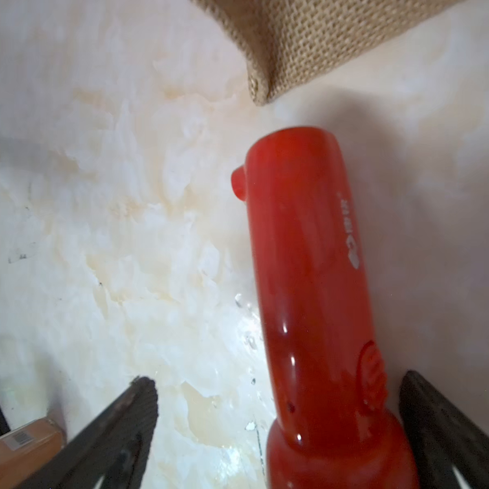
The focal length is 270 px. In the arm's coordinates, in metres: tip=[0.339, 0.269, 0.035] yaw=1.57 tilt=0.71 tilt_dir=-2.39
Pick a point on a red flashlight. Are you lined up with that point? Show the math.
Red flashlight: pixel (312, 296)
Going straight down, the gripper lands at: (280, 391)
Error right in the picture ≈ 0.017 m
Error up in the picture ≈ 0.034 m
Picture right, in the arm's axes = (cos(yaw), sin(yaw)) = (cos(1.57), sin(1.57)) = (0.001, 1.000)
Picture up, in the arm's axes = (-sin(yaw), cos(yaw)) = (-1.000, 0.001)
Move = error right · picture right + error up · picture up = 0.017 · (0.001, 1.000) + 0.034 · (-1.000, 0.001) = (-0.034, 0.017) m
New position = tip + move = (0.339, 0.269) + (-0.034, 0.017) = (0.305, 0.286) m
Length of the move = √((-0.034)² + 0.017²) = 0.038 m
Lined up (within 0.02 m)? 0.038 ≥ 0.02, so no
